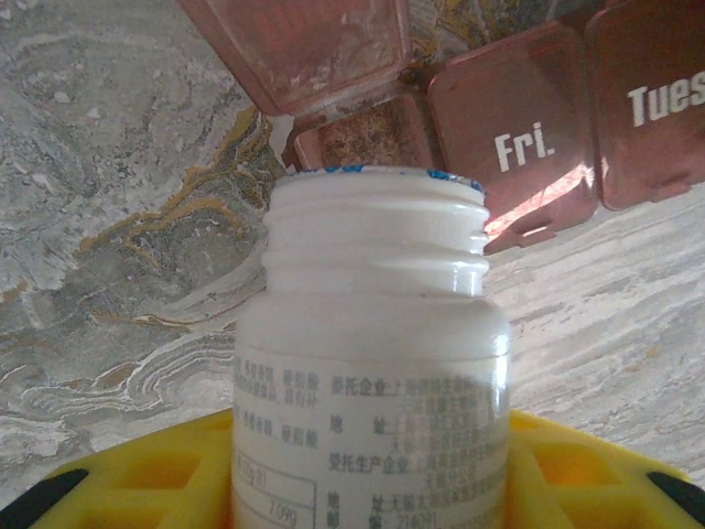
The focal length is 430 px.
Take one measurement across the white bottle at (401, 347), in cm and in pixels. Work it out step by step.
Physical span ≈ 4.2 cm
Edge pixels: (237, 347), (508, 347)
Span in pixels = 508 − 237 = 271 px
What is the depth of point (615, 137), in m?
0.082
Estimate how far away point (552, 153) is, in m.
0.082
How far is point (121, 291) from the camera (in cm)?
11.7
